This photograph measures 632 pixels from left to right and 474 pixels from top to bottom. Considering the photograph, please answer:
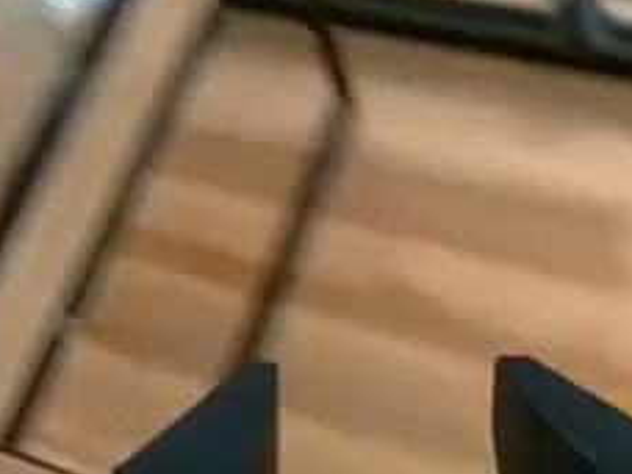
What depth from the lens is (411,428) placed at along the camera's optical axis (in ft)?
1.164

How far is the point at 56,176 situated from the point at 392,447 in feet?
0.571

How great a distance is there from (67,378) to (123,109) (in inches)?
6.88

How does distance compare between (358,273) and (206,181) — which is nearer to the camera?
(358,273)

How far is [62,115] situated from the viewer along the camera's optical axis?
225 millimetres

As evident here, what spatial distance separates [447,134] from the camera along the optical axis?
16.06 inches

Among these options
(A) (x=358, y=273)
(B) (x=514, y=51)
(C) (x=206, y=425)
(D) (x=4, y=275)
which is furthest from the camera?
(B) (x=514, y=51)

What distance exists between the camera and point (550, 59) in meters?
0.411

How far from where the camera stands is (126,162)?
0.253 meters

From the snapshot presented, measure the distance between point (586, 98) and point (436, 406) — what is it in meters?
0.154

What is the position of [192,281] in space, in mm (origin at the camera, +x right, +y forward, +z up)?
(-55, 402, -20)

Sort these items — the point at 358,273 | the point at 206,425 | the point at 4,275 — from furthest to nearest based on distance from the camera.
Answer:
the point at 358,273 → the point at 4,275 → the point at 206,425

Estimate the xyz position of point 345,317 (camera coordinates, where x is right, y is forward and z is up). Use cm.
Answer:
(1.2, 38.0, -3.4)

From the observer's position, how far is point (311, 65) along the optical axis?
44.0 centimetres

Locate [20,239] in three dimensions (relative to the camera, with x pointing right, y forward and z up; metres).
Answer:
(-0.083, 0.250, -0.001)

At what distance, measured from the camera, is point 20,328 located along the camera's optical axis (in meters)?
0.238

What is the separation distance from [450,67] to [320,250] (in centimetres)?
10.8

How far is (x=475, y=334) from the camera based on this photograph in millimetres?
366

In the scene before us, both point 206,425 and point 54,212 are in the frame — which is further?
point 54,212

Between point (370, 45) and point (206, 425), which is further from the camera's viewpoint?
point (370, 45)

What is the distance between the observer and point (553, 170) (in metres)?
0.390

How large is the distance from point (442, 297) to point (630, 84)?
0.130 metres

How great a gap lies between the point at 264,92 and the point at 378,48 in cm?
5.9
